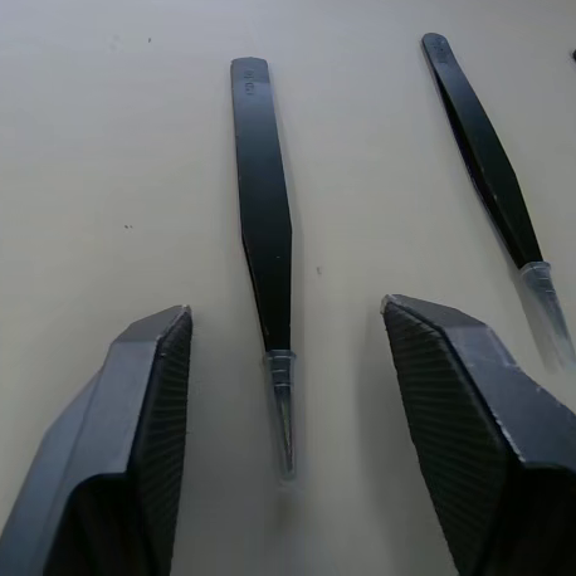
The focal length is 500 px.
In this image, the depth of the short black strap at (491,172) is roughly 12.7 centimetres.
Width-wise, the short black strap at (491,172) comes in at 1.1 centimetres.
